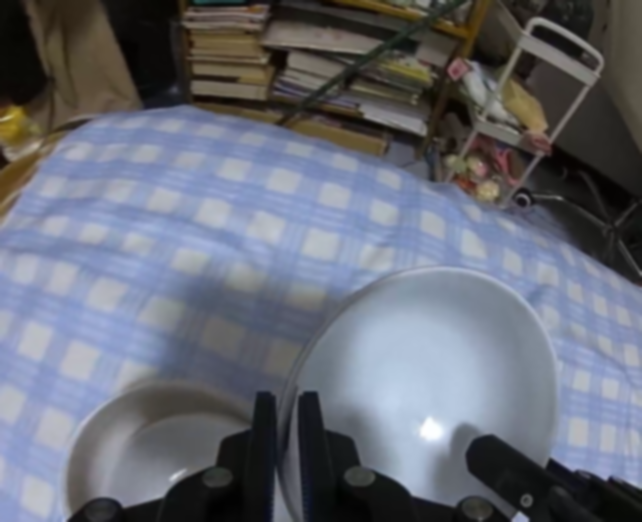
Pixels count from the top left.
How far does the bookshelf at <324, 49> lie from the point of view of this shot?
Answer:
Depth: 0.814 metres.
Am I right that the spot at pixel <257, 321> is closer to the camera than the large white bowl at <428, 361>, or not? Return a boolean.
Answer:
False
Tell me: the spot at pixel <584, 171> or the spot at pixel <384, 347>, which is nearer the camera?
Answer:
Looks like the spot at pixel <384, 347>.
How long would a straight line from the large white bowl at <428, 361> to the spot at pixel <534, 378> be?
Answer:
Best guess: 0.047 metres.
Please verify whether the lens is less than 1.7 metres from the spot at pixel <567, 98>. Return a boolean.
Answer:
True
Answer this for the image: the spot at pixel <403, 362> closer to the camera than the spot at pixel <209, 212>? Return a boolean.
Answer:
True
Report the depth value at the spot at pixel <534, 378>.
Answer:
I'd say 0.130 metres.
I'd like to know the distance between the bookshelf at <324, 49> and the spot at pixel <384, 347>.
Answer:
They're about 0.864 metres apart.
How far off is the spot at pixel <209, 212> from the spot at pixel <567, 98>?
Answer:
I'd say 1.284 metres.
